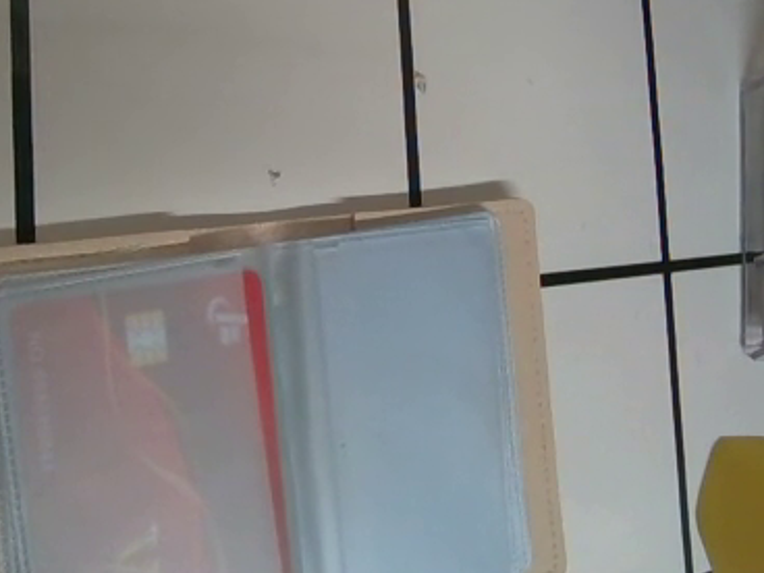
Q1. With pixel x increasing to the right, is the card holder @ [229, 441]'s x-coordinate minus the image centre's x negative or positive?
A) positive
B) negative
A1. B

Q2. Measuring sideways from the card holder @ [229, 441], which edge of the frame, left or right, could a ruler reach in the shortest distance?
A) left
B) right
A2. A

